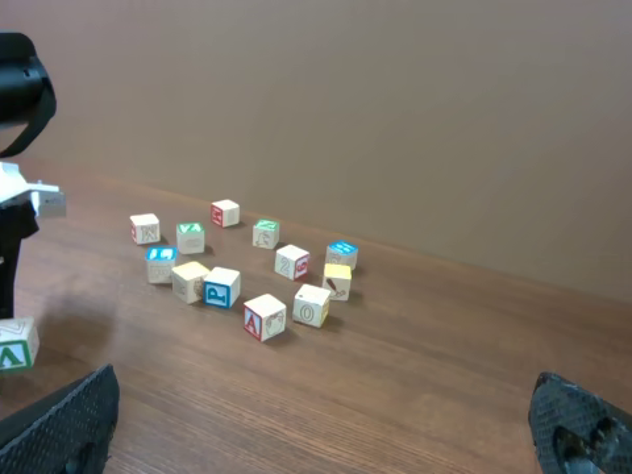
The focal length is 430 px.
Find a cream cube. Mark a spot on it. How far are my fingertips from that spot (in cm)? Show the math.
Where the fingertips would meet: at (324, 392), depth ≈ 9.5 cm
Cream cube: at (11, 337), depth ≈ 32.6 cm
Forward = object depth - fingertip depth = 32.6 - 9.5 = 23.1 cm
Right of the fingertips ≈ -24.2 cm
Down from the fingertips ≈ 4.4 cm
Total distance = √(forward² + right² + down²) = √(23.1² + (-24.2)² + 4.4²) = 33.7 cm
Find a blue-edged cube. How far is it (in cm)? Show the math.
Position in the image: (221, 282)
Edge pixels: (220, 307), (223, 269)
Size in pixels = √((223 - 220)² + (307 - 269)²) = 38 px
Physical size ≈ 3.9 cm
Distance = focal length × physical size / size in pixels = 430 × 3.9 / 38 = 44.1 cm
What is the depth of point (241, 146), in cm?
67.0
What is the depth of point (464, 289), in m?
0.542
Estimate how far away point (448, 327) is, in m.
0.460
